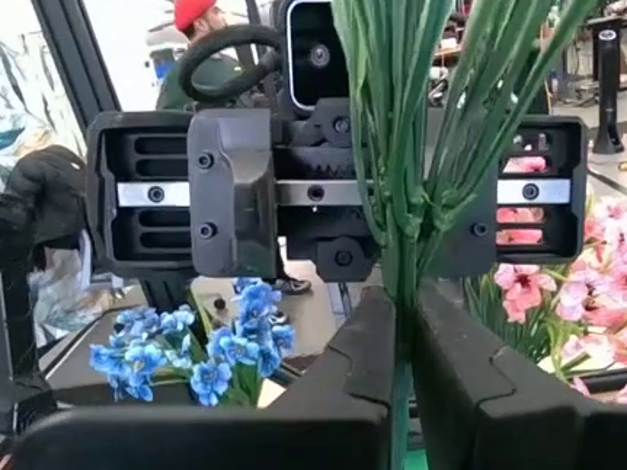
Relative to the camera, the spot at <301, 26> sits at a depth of 7 inches.
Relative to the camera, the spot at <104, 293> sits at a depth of 116 inches.
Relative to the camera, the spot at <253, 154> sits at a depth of 6 inches.
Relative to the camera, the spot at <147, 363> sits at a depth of 18 inches.
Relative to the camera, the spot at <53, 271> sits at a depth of 105 inches.
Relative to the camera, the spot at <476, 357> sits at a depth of 3 inches.
